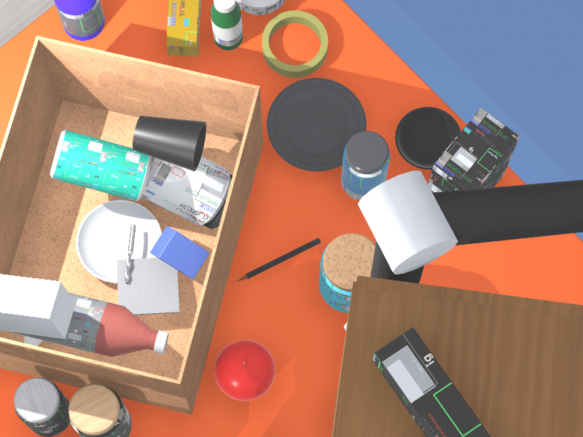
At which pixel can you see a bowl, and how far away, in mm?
(113, 237), 2130 mm

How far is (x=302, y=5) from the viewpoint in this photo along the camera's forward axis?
2.240m

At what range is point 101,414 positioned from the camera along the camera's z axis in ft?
6.332

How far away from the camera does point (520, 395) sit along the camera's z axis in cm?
144.9

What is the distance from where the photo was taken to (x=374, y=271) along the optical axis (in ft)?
5.316

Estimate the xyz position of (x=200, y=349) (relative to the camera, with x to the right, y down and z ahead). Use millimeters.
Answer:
(-118, 171, 1990)

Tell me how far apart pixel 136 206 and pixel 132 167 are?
0.152m

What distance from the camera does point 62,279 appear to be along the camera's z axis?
6.944 feet

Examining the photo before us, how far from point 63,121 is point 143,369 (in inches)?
15.04

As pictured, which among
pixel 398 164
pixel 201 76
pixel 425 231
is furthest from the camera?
pixel 398 164

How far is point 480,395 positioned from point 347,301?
0.598 m

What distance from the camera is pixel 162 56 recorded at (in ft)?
7.272

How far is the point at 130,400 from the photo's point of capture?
81.50 inches

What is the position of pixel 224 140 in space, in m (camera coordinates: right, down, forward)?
(-0.096, -0.111, 2.175)

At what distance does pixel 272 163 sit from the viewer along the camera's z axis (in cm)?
216.8

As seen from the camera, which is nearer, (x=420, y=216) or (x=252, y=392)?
(x=420, y=216)

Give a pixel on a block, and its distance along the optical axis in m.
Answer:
(179, 252), 2.055 m

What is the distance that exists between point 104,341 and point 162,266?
0.151 metres

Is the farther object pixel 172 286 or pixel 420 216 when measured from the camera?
pixel 172 286
